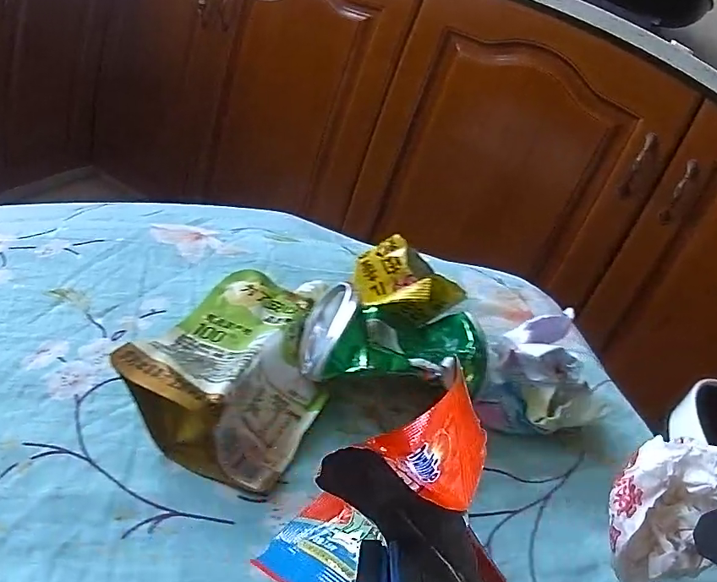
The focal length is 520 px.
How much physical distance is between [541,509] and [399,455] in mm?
145

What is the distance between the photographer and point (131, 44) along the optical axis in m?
1.160

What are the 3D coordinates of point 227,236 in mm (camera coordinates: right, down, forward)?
(-93, -42, 370)

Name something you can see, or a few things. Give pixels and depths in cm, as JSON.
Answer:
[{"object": "red snack wrapper", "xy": [430, 468], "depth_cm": 12.6}]

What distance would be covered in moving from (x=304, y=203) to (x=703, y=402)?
2.666 ft

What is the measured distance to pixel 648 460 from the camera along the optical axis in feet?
0.501

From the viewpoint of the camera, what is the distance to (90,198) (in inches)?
49.90

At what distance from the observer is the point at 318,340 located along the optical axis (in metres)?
0.252

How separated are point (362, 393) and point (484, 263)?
0.624m

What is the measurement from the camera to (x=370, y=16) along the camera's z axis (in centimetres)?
82.0

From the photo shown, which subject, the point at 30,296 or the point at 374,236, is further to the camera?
the point at 374,236

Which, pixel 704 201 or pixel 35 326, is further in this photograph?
pixel 704 201

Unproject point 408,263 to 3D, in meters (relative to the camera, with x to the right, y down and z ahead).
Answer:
(0.027, -0.015, 0.286)

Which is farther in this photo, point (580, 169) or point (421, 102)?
point (421, 102)

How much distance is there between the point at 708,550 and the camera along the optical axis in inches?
4.98

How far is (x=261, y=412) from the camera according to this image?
22.9cm

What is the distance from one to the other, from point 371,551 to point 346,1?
929mm

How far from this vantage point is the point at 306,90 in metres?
0.936
